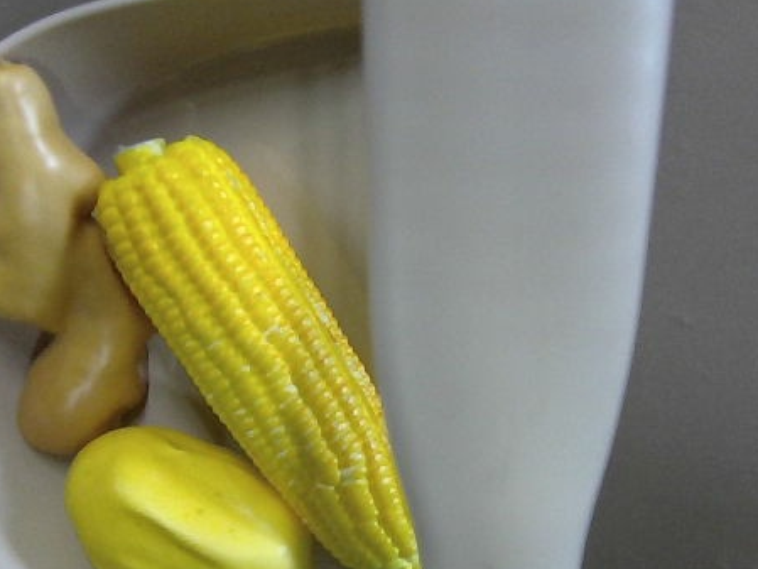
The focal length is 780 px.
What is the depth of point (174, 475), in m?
0.26
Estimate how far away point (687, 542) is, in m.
0.29
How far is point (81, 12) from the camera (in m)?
0.25
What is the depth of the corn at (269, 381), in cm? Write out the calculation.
True size ≈ 4.8 cm
Opposite edges: (218, 415), (342, 333)
Apparent size = sqrt((342 - 218)^2 + (415 - 333)^2) = 149 px
Distance = focal length * true size / apparent size = 780 * 4.8 / 149 = 25.1 cm
